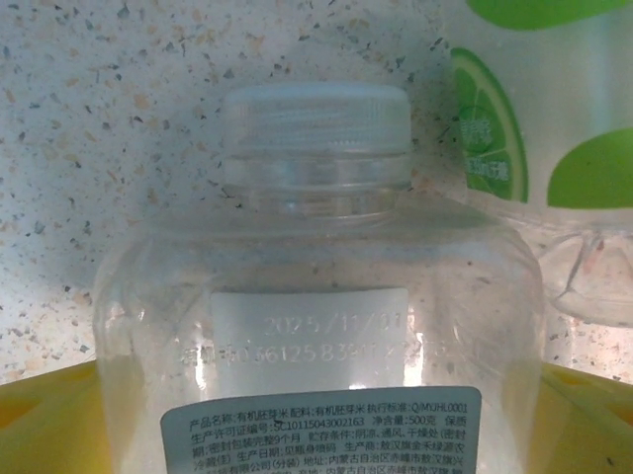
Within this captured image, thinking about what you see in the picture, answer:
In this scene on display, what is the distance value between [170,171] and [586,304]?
0.460 ft

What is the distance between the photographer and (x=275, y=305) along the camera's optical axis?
0.247ft

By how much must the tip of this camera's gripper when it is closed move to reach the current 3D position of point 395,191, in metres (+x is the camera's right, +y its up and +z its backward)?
(0.021, 0.047, -0.015)

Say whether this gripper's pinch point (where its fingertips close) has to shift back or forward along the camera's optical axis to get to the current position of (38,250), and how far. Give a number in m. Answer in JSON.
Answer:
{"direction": "forward", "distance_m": 0.018}

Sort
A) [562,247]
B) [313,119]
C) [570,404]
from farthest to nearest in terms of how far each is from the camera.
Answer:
[562,247] > [313,119] > [570,404]

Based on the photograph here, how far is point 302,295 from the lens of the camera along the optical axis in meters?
0.076

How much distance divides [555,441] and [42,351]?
0.455ft

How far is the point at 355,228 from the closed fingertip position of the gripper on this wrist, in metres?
0.037

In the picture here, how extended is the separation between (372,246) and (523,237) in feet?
0.205

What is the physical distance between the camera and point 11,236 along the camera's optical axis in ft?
0.361

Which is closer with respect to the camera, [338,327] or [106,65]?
[338,327]

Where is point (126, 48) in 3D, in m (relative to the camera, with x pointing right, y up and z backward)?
(-0.051, 0.050, -0.101)

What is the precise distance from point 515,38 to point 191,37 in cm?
7.9

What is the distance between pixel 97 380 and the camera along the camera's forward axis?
0.078m

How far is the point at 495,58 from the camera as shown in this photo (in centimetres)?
7.3

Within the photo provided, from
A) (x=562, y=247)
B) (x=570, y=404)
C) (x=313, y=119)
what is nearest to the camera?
(x=570, y=404)

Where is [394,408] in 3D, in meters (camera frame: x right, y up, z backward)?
(0.015, -0.033, -0.073)

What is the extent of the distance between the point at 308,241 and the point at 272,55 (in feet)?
0.179

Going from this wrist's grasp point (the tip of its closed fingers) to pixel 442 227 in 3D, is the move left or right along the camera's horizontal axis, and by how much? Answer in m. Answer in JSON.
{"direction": "right", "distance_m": 0.034}

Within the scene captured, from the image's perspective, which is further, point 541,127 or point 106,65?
point 106,65

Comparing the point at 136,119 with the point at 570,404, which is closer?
the point at 570,404

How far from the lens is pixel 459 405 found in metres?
0.074

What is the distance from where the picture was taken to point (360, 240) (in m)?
0.089

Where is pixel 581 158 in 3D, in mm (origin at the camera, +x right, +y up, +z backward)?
(46, 13, -66)

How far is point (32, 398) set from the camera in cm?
7.1

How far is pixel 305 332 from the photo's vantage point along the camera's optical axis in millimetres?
75
